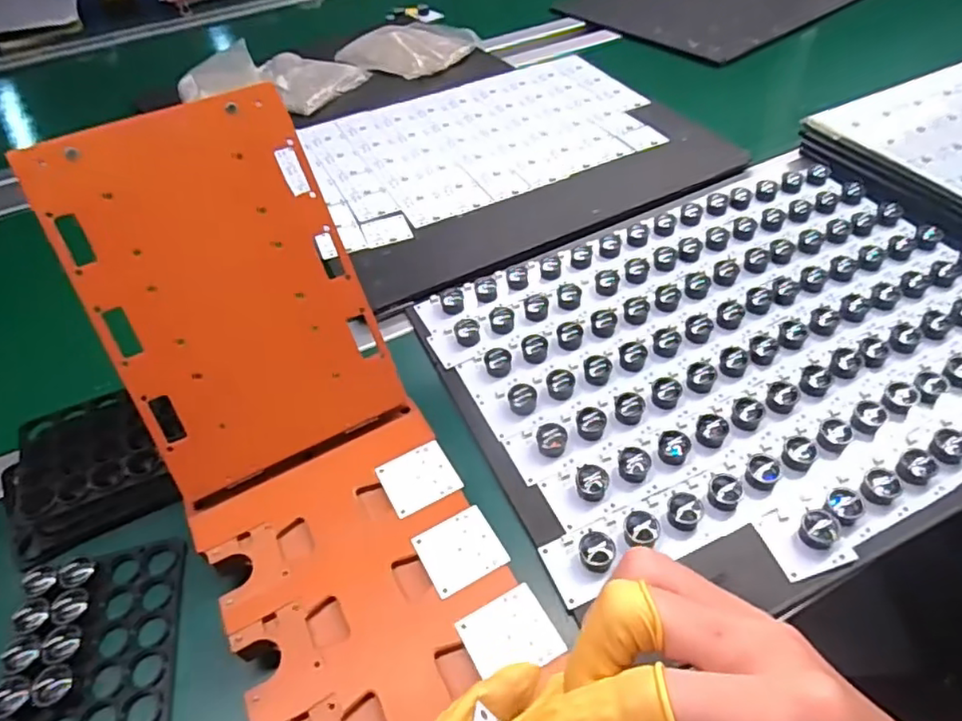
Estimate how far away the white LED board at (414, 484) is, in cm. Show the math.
Endpoints: (386, 495), (450, 462)
True size ≈ 4.9 cm
Size in the image = √((450 − 386)² + (495 − 462)²) = 72 px
Focal length ≈ 610 px
Depth = focal length × true size ÷ size in the image = 610 × 4.9 ÷ 72 = 41.5 cm
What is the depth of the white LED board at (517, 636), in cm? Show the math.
Endpoints: (471, 660), (547, 615)
True size ≈ 5.0 cm
Size in the image = √((547 − 471)² + (660 − 615)²) = 88 px
Depth = focal length × true size ÷ size in the image = 610 × 5.0 ÷ 88 = 34.7 cm
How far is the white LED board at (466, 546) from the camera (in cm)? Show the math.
Endpoints: (425, 571), (495, 533)
True size ≈ 4.9 cm
Size in the image = √((495 − 425)² + (571 − 533)²) = 80 px
Depth = focal length × true size ÷ size in the image = 610 × 4.9 ÷ 80 = 37.4 cm
